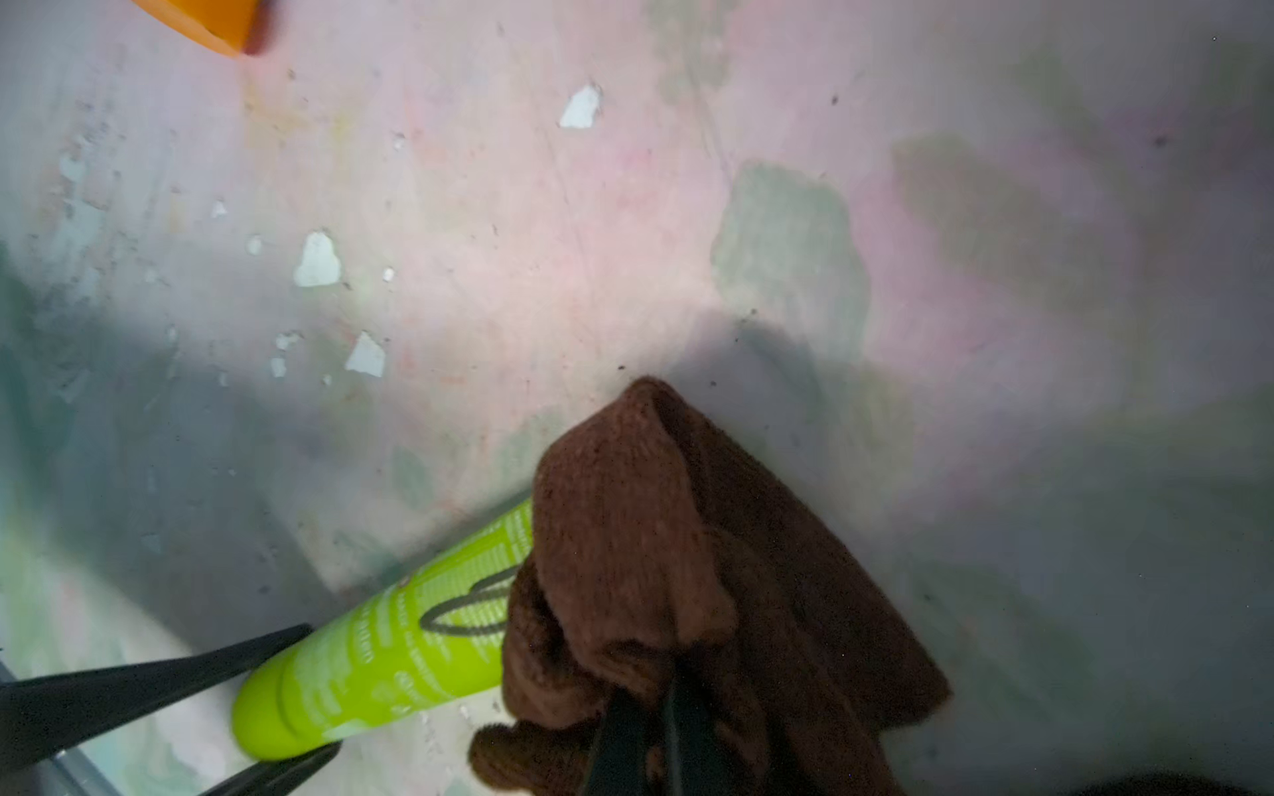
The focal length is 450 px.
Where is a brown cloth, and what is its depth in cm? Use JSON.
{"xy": [661, 578], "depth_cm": 8.2}
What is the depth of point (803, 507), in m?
0.100
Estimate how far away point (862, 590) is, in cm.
9.5
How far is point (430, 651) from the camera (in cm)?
11.3
